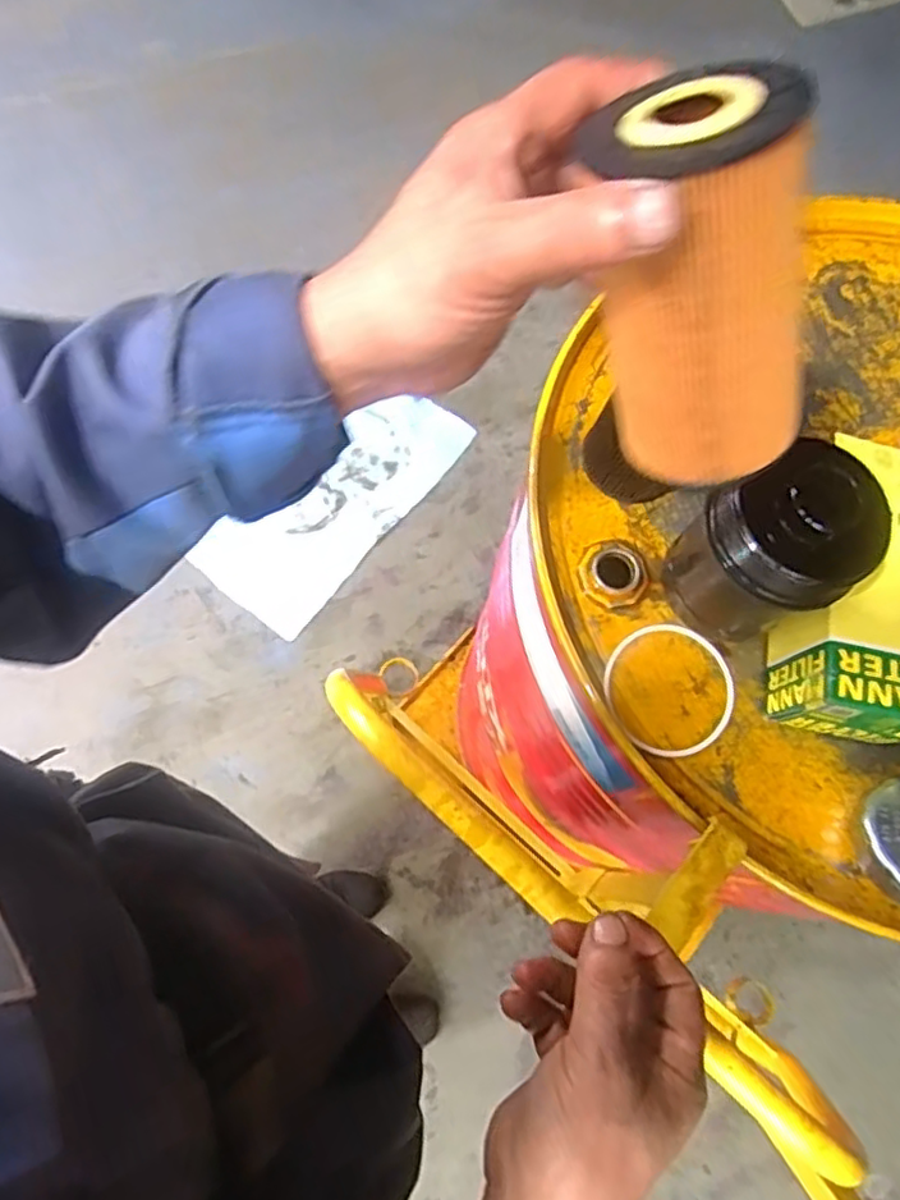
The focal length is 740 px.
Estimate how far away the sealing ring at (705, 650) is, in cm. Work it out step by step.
Edge pixels: (669, 623), (669, 760)
True size ≈ 9.0 cm
Size in the image = 760 - 623 = 137 px
Depth = focal length · true size / size in the image = 740 · 9.0 / 137 = 48.6 cm
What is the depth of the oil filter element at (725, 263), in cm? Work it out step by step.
Edge pixels: (695, 67), (676, 486)
True size ≈ 14.9 cm
Size in the image = √((695 - 676)² + (486 - 67)²) = 419 px
Depth = focal length · true size / size in the image = 740 · 14.9 / 419 = 26.3 cm
